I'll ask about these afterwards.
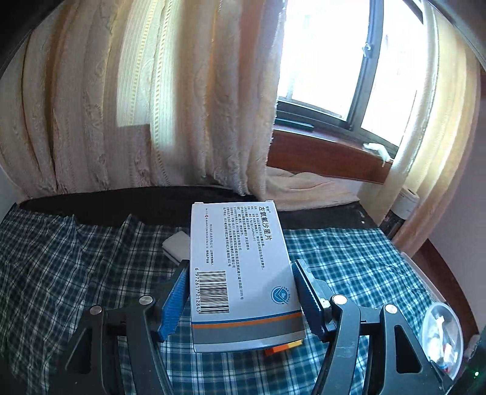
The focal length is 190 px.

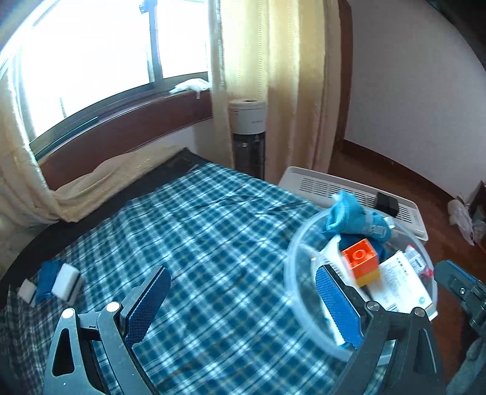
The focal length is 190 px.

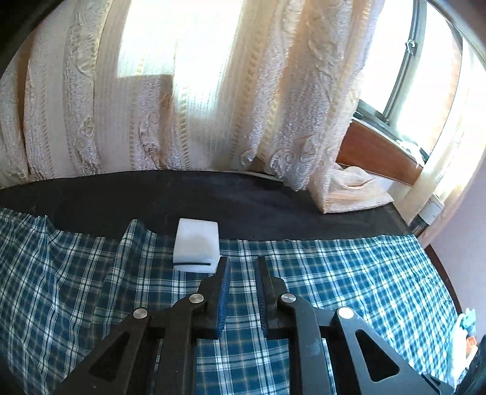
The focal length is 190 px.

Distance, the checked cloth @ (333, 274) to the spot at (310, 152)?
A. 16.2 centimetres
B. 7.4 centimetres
A
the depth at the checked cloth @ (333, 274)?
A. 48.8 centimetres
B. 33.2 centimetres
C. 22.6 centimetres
C
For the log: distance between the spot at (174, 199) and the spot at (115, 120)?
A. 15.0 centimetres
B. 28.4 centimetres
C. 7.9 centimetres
A
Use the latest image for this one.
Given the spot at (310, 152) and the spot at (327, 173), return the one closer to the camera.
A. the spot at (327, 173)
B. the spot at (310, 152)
B
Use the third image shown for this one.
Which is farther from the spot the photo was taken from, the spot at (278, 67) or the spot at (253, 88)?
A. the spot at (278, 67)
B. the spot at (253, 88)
B
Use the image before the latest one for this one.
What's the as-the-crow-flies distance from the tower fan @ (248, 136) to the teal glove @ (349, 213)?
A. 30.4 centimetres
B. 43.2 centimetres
B
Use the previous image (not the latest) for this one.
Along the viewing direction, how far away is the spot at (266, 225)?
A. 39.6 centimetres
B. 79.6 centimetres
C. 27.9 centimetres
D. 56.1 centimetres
C
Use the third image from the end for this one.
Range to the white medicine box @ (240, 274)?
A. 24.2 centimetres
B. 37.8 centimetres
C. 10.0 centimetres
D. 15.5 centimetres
C
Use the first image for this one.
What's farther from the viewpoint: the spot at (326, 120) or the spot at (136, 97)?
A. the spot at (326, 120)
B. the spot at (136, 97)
A
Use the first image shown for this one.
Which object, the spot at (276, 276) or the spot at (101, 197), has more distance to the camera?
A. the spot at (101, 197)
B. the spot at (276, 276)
A
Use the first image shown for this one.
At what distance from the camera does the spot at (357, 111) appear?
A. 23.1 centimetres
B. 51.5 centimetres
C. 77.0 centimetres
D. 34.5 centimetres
B
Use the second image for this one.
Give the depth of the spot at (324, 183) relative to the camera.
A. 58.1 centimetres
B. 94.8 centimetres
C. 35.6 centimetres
A
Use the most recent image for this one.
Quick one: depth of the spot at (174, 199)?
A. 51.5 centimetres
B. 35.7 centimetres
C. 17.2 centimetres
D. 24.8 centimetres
D
